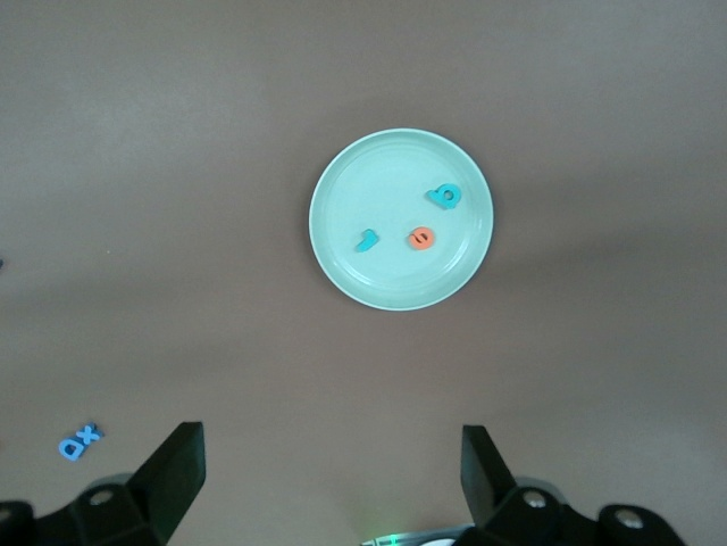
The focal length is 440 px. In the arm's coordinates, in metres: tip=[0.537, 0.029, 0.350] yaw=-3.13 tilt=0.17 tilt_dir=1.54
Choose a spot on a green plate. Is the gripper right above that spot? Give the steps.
Green plate: at (335, 187)
Going straight down, the gripper lands at: (355, 241)
Gap right in the picture ≈ -0.020 m
Gap up in the picture ≈ 0.061 m
Picture right, in the arm's axes = (cos(yaw), sin(yaw)) = (cos(-3.13), sin(-3.13)) = (-1.000, -0.012)
Picture up, in the arm's axes = (-sin(yaw), cos(yaw)) = (0.012, -1.000)
Move = gap right × picture right + gap up × picture up = -0.020 × (-1.000, -0.012) + 0.061 × (0.012, -1.000) = (0.021, -0.061) m
New position = tip + move = (0.537, 0.029) + (0.021, -0.061) = (0.558, -0.032) m
Distance to move = √(0.021² + (-0.061)²) = 0.065 m
Lined up (within 0.02 m)? 0.065 ≥ 0.02, so no
